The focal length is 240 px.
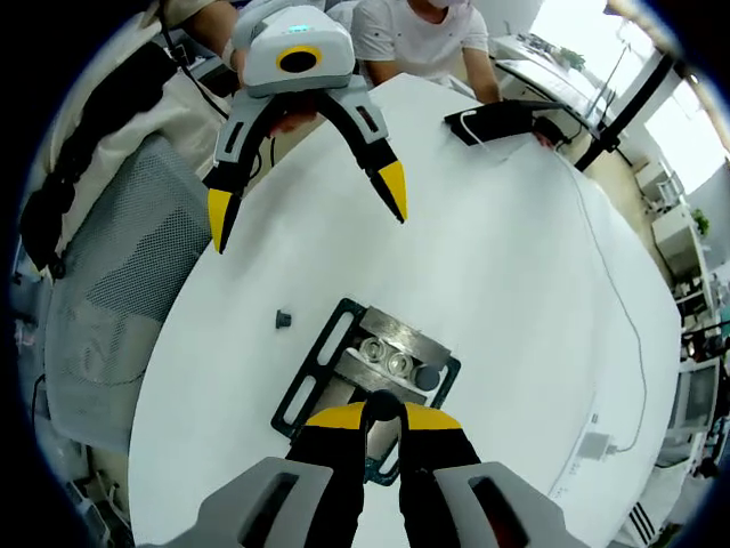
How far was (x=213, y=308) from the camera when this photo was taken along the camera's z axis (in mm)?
222

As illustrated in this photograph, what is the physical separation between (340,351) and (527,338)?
215mm

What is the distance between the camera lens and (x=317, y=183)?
0.906 ft

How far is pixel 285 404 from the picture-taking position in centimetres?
20.1

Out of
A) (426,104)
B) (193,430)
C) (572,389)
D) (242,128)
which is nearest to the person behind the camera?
(242,128)

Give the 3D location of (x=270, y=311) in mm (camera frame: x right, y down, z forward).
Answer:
(-109, 23, 228)

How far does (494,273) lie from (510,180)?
175 millimetres

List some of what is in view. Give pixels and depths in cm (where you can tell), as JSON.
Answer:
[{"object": "mesh chair", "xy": [108, 297]}, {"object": "vise", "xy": [343, 360], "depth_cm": 18.1}]

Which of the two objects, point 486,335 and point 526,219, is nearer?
point 486,335

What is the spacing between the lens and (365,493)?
18.3 cm

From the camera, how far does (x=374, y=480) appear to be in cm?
18.3

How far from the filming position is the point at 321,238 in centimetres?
25.5

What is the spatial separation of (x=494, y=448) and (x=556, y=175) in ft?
1.571

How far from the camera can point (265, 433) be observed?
19.3 centimetres

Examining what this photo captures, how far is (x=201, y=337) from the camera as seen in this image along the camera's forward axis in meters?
0.212

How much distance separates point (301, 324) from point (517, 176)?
0.387 metres

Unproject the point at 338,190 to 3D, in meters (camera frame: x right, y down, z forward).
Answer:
(-0.049, -0.120, 0.275)
